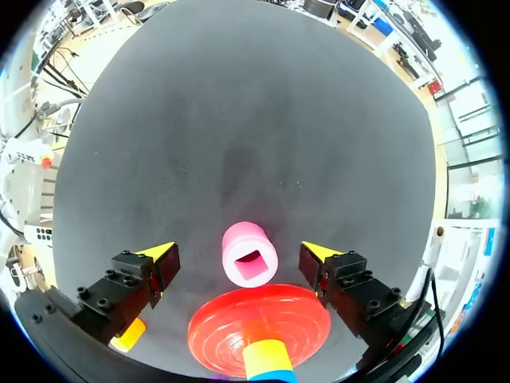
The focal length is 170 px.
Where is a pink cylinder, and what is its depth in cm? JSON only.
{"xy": [250, 258], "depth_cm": 10.0}
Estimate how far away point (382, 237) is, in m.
0.155
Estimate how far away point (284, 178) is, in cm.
15.1
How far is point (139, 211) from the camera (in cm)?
14.1
